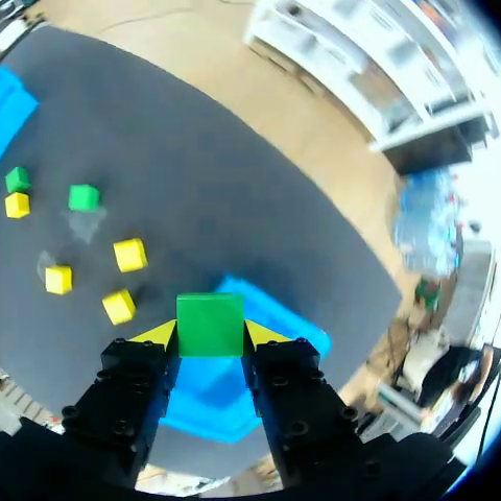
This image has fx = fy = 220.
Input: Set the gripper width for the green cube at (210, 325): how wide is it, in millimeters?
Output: About 33 millimeters across.
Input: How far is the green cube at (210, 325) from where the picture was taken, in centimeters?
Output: Looks like 10.3 centimeters.
